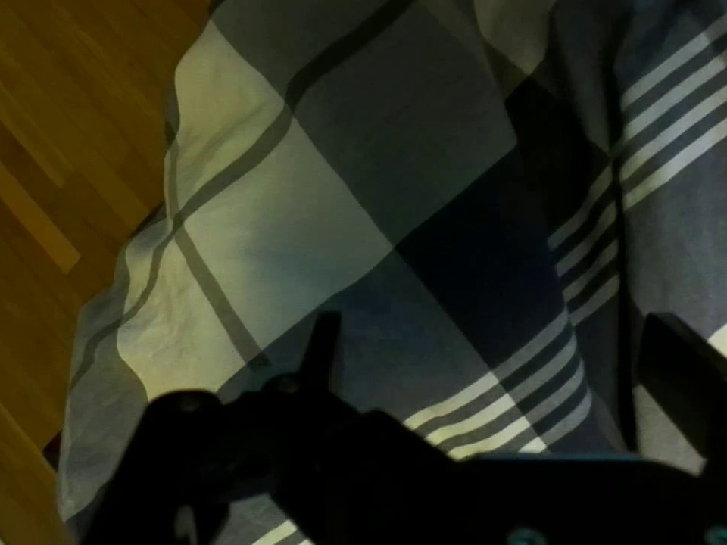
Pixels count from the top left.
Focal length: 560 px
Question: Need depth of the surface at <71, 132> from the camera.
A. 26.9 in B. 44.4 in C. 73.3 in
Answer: B

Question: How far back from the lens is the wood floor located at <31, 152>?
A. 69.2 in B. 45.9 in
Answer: B

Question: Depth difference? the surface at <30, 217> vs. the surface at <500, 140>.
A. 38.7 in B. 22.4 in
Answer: A

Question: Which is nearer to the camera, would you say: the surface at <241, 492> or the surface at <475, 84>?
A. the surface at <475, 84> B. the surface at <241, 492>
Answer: B

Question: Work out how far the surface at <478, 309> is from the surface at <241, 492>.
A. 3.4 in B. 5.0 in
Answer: B

